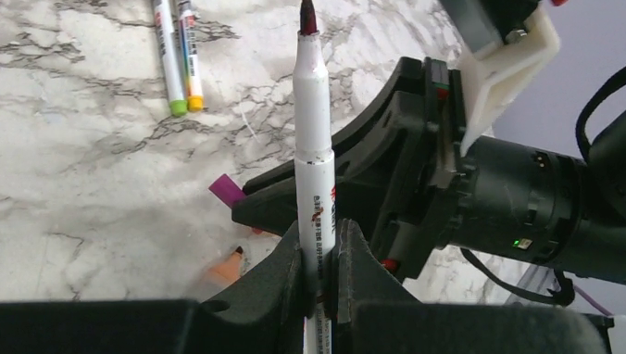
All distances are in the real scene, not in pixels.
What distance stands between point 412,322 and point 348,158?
149 millimetres

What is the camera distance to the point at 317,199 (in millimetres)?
101

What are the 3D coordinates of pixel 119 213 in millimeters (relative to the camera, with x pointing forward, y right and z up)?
(228, -106, -20)

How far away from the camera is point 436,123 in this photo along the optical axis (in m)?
0.146

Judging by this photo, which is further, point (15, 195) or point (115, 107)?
point (115, 107)

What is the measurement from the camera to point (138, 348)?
0.033 m

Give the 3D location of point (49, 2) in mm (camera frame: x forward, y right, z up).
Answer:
(232, -145, 96)

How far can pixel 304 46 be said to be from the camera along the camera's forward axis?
84 millimetres

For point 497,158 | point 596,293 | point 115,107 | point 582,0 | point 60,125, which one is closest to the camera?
point 497,158

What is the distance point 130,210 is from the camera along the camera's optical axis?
9.15 inches

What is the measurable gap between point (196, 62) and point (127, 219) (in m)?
0.114

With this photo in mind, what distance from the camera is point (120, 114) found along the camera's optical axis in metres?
0.243

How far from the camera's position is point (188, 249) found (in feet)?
0.824

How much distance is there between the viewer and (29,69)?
21.6 centimetres

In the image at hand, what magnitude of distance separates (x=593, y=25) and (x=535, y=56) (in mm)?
667

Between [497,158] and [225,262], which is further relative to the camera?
[225,262]

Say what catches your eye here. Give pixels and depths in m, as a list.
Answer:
- pen [313, 137]: 0.092 m

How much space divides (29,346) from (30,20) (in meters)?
0.246
